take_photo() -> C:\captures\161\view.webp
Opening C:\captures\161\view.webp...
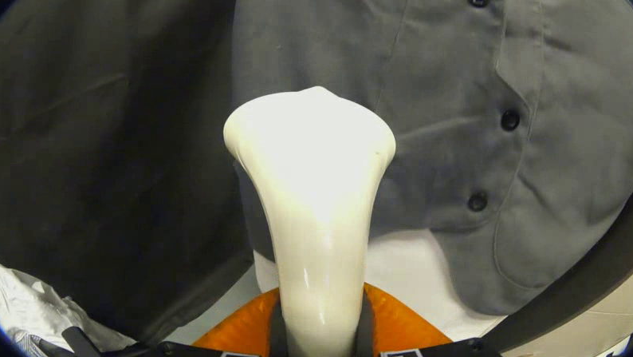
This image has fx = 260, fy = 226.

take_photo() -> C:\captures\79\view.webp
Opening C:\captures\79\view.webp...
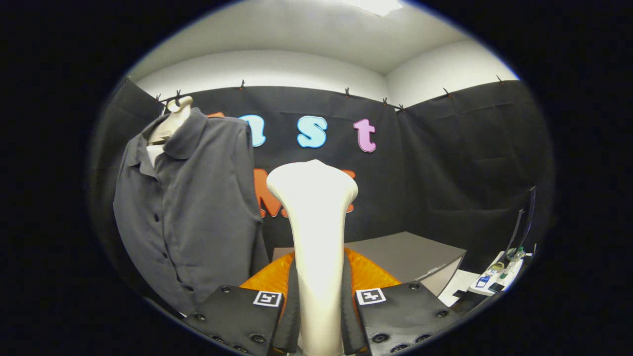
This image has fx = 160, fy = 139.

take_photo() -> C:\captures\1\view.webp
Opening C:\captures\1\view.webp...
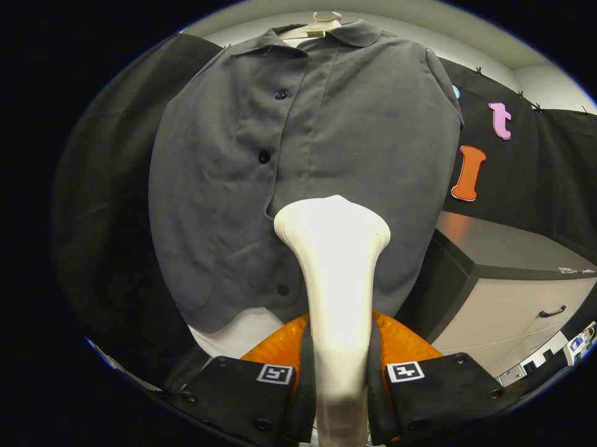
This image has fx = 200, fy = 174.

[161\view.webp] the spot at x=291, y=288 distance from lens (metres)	0.107
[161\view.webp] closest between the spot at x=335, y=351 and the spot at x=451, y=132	spot at x=335, y=351
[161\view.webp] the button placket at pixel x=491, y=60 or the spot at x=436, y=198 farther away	spot at x=436, y=198
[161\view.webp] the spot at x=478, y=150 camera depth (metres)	0.148
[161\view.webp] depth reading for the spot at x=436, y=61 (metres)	0.136
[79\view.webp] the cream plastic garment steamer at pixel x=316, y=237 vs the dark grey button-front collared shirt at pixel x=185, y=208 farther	dark grey button-front collared shirt
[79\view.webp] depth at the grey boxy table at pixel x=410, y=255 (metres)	0.410
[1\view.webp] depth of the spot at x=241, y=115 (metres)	0.232
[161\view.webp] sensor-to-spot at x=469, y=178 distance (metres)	0.157
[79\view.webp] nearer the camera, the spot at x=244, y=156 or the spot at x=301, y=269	spot at x=301, y=269
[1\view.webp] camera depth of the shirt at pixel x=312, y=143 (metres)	0.232
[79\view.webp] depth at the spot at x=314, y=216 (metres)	0.119
